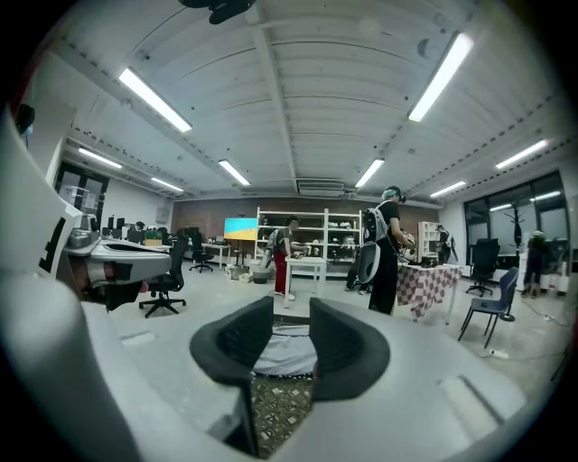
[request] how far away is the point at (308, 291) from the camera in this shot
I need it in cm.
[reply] That's 278.9 cm.
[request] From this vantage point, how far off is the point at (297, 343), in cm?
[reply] About 42.3 cm.
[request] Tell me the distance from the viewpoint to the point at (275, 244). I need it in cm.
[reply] It's roughly 245.2 cm from the lens.
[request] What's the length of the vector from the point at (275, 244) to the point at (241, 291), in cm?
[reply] Somewhere around 117.7 cm.
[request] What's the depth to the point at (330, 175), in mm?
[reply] Looks like 3626 mm.
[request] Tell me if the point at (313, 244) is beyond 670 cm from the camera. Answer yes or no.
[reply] No.
